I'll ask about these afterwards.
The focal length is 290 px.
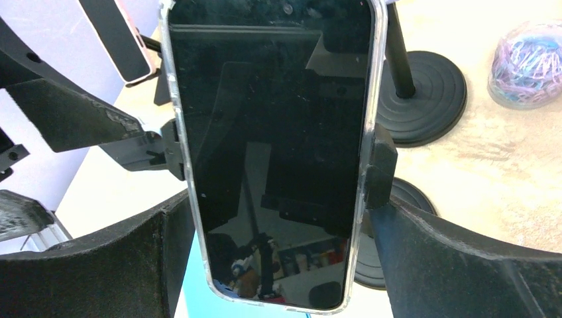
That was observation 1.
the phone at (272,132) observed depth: 106 mm
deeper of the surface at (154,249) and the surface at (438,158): the surface at (438,158)
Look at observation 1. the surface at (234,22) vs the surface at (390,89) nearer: the surface at (234,22)
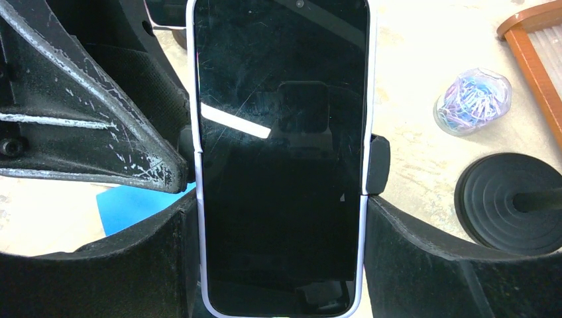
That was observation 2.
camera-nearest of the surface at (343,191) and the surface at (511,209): the surface at (343,191)
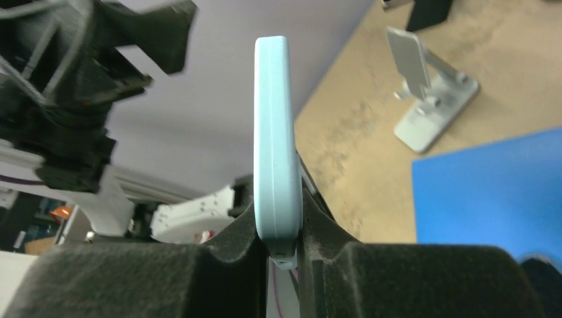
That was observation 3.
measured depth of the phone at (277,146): 84 mm
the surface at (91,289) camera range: 31 mm
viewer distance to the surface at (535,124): 289 mm
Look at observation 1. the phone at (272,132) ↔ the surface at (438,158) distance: 240 mm
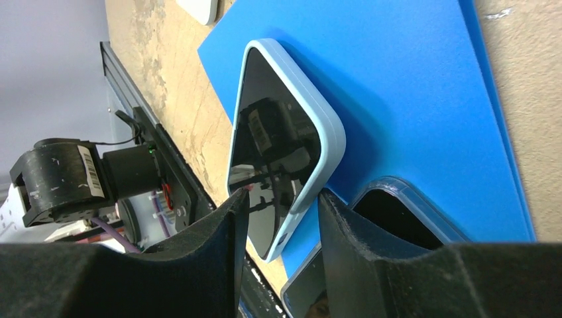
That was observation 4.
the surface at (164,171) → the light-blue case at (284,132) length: 275 mm
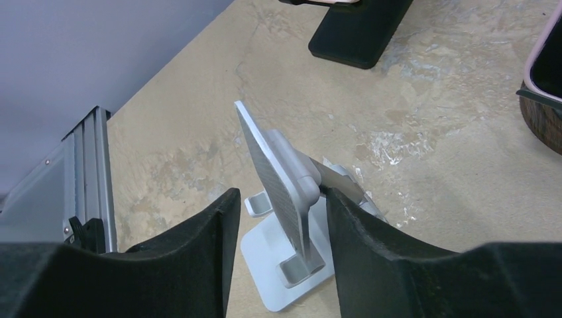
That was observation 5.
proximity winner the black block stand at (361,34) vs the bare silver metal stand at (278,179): the bare silver metal stand
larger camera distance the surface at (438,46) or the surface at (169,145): the surface at (169,145)
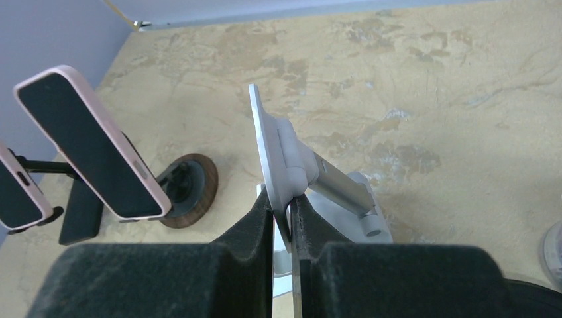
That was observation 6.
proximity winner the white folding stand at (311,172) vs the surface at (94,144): the white folding stand at (311,172)
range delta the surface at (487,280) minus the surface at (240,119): -328 mm
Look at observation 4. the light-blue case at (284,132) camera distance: 138 mm
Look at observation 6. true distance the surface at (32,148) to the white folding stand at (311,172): 588 mm
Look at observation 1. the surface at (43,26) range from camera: 529 mm
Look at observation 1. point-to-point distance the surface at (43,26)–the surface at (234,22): 652 mm
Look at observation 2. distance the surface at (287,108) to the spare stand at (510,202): 300 mm
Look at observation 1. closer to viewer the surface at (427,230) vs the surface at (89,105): the surface at (427,230)
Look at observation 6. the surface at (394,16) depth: 328 mm
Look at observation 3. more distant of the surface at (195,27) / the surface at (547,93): the surface at (195,27)
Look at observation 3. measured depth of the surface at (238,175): 804 mm
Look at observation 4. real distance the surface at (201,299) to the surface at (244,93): 115 mm
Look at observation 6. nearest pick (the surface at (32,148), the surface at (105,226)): the surface at (105,226)
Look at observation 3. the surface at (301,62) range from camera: 662 mm
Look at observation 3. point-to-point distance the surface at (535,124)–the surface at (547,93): 33 mm
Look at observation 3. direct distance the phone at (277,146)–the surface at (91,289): 59 mm
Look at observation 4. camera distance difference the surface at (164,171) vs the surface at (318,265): 192 mm
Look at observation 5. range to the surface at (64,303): 34 mm
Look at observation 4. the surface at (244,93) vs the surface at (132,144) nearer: the surface at (244,93)
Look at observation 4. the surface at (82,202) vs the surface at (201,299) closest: the surface at (201,299)
